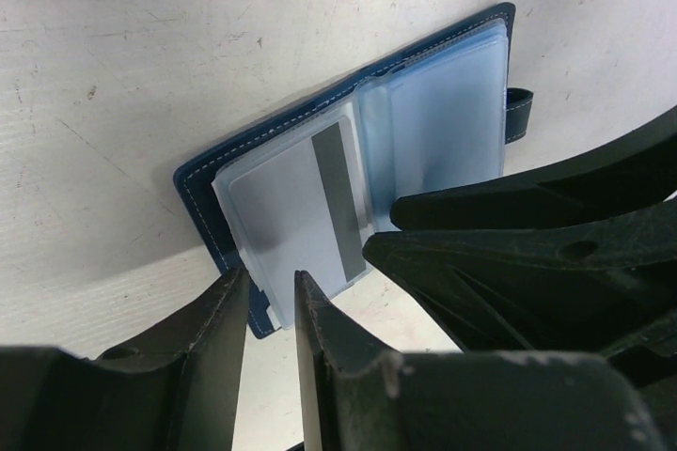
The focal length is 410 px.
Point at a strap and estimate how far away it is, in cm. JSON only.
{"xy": [519, 96], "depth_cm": 19.4}
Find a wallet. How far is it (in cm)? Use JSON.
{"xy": [290, 192], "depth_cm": 15.7}
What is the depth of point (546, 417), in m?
0.029
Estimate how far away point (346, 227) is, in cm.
18.4
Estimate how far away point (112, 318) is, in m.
0.162
